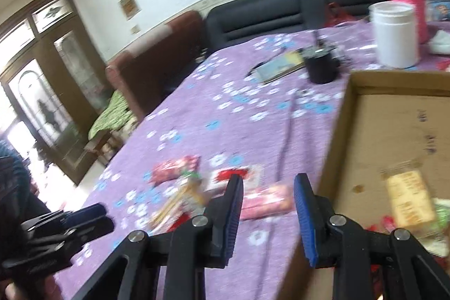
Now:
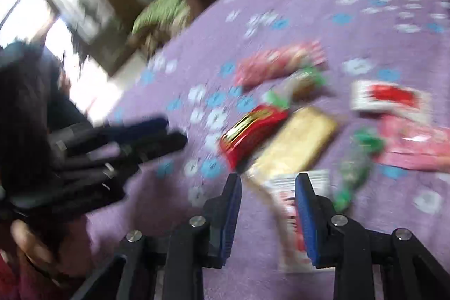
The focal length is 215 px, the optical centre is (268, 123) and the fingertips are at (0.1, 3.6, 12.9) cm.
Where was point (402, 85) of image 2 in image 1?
[241, 166]
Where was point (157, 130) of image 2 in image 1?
[96, 216]
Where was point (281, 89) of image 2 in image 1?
[174, 187]
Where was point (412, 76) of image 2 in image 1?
[252, 155]
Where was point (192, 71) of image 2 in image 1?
[128, 179]
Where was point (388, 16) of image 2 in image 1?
[248, 111]
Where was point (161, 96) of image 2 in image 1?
[110, 198]
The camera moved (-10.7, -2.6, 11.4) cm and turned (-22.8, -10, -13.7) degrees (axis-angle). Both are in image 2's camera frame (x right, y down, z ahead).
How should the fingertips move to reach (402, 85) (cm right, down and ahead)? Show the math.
In image 1: (241, 166)
Lens distortion: too large to triangulate
Depth by eye ≈ 17.1 cm
Right of the camera ≈ 12.5 cm
Down from the camera ≈ -3.5 cm
From the fingertips = (right, down, depth) - fingertips = (12.5, -3.5, 17.1) - (0.1, 3.6, 12.9) = (12.4, -7.1, 4.2) cm
Between the fingers? no
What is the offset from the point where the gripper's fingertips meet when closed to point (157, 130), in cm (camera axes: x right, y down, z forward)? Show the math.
In image 1: (96, 216)
Lens distortion: too large to triangulate
Depth by eye ≈ 18.0 cm
Right of the camera ≈ -10.2 cm
Down from the camera ≈ 0.7 cm
From the fingertips = (right, down, depth) - fingertips = (-10.2, 0.7, 18.0) - (0.1, 3.6, 12.9) = (-10.3, -2.9, 5.1) cm
Between the fingers? no
